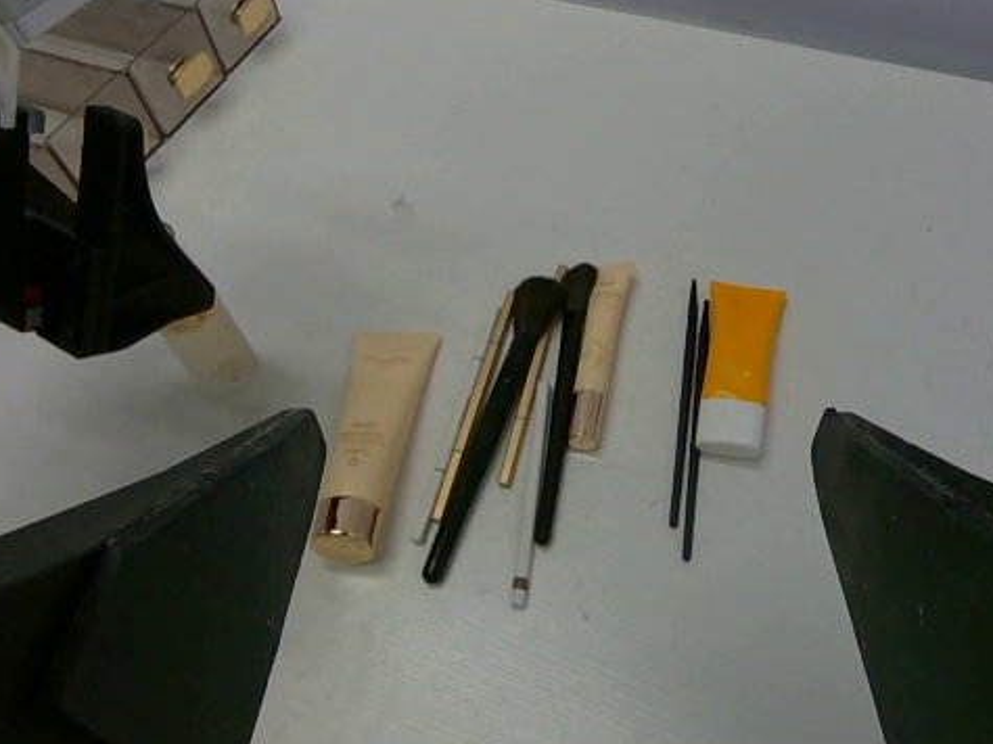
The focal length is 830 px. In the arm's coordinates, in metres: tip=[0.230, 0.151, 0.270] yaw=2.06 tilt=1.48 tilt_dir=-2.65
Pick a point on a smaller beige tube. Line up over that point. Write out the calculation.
Smaller beige tube: pixel (208, 341)
Where the gripper would land: (594, 711)
Offset right in the picture ≈ -0.206 m
Offset up in the picture ≈ 0.177 m
Picture right, in the arm's axes = (cos(yaw), sin(yaw)) = (cos(2.06), sin(2.06)) = (-0.470, 0.883)
Picture up, in the arm's axes = (-sin(yaw), cos(yaw)) = (-0.883, -0.470)
Move = offset right × picture right + offset up × picture up = -0.206 × (-0.470, 0.883) + 0.177 × (-0.883, -0.470) = (-0.059, -0.265) m
Target = tip + move = (0.230, 0.151) + (-0.059, -0.265) = (0.171, -0.114) m
Distance to move = √((-0.059)² + (-0.265)²) = 0.271 m
Lined up to begin with (within 0.02 m)? 0.271 ≥ 0.02, so no
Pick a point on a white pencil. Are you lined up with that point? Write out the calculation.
White pencil: pixel (529, 471)
Where the gripper would land: (594, 711)
Offset right in the picture ≈ -0.032 m
Offset up in the picture ≈ 0.118 m
Picture right, in the arm's axes = (cos(yaw), sin(yaw)) = (cos(2.06), sin(2.06)) = (-0.470, 0.883)
Picture up, in the arm's axes = (-sin(yaw), cos(yaw)) = (-0.883, -0.470)
Move = offset right × picture right + offset up × picture up = -0.032 × (-0.470, 0.883) + 0.118 × (-0.883, -0.470) = (-0.089, -0.084) m
Target = tip + move = (0.230, 0.151) + (-0.089, -0.084) = (0.141, 0.067) m
Distance to move = √((-0.089)² + (-0.084)²) = 0.122 m
Lined up (within 0.02 m)? 0.122 ≥ 0.02, so no
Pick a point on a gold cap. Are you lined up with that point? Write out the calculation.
Gold cap: pixel (348, 529)
Where the gripper would land: (594, 711)
Offset right in the picture ≈ -0.117 m
Offset up in the picture ≈ 0.076 m
Picture right, in the arm's axes = (cos(yaw), sin(yaw)) = (cos(2.06), sin(2.06)) = (-0.470, 0.883)
Picture up, in the arm's axes = (-sin(yaw), cos(yaw)) = (-0.883, -0.470)
Move = offset right × picture right + offset up × picture up = -0.117 × (-0.470, 0.883) + 0.076 × (-0.883, -0.470) = (-0.012, -0.139) m
Target = tip + move = (0.230, 0.151) + (-0.012, -0.139) = (0.218, 0.012) m
Distance to move = √((-0.012)² + (-0.139)²) = 0.140 m
Lined up (within 0.02 m)? 0.140 ≥ 0.02, so no
